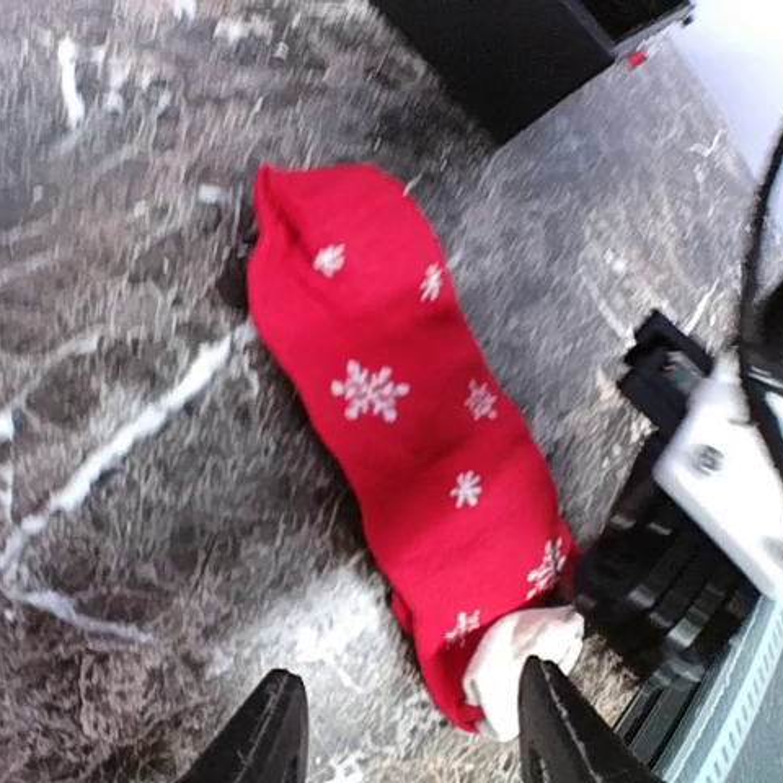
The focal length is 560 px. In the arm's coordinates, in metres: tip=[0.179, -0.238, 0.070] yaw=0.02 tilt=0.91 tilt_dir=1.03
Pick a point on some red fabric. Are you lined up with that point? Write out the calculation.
Red fabric: pixel (351, 292)
Spot straight below the gripper: (279, 644)
Offset right in the picture ≈ 0.014 m
Offset up in the picture ≈ 0.102 m
Picture right, in the arm's axes = (cos(yaw), sin(yaw)) = (cos(0.02), sin(0.02)) = (1.000, 0.020)
Picture up, in the arm's axes = (-sin(yaw), cos(yaw)) = (-0.020, 1.000)
Move = offset right * picture right + offset up * picture up = 0.014 * (1.000, 0.020) + 0.102 * (-0.020, 1.000) = (0.012, 0.102) m
Goal = tip + move = (0.179, -0.238) + (0.012, 0.102) = (0.191, -0.136) m
Distance to move = sqrt(0.012^2 + 0.102^2) = 0.103 m
Lined up (within 0.02 m)? 0.103 >= 0.02, so no
